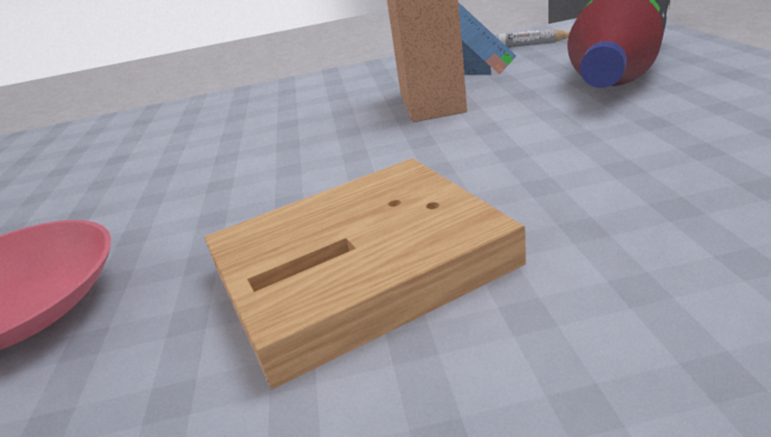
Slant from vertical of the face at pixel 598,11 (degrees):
55°
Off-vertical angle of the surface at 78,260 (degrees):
57°
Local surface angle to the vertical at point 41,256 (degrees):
53°
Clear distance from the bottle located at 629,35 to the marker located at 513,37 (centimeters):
2 cm
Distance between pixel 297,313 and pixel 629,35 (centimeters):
33 cm
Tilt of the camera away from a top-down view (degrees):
59°
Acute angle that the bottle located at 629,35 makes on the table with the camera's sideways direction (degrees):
64°
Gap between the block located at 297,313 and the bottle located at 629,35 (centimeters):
15 cm
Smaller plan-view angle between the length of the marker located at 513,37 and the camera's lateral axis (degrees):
14°
